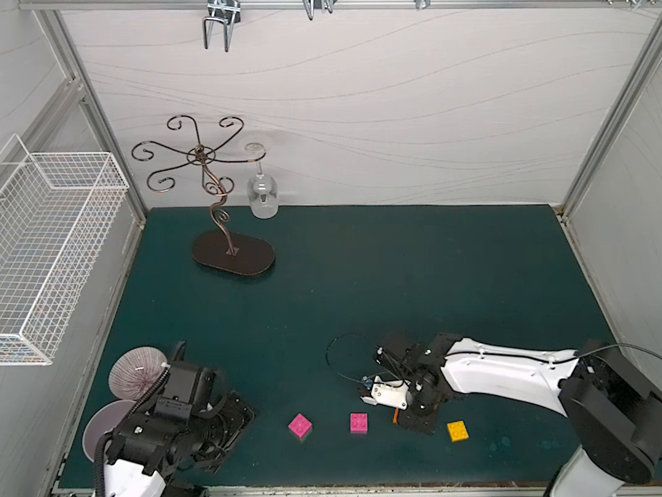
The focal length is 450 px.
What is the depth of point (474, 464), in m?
0.826
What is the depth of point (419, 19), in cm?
87.7
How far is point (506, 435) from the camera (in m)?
0.856
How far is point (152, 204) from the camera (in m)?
1.250
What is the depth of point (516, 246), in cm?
116.3
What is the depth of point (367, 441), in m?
0.840
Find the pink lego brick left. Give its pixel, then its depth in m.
(300, 426), 0.825 m
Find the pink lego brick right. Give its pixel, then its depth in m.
(358, 422), 0.853 m
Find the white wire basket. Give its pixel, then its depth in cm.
(2, 283), 69.2 cm
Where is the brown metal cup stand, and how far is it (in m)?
(223, 250), 1.116 m
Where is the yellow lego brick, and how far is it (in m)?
(457, 429), 0.856 m
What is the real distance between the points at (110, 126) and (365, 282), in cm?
70.8
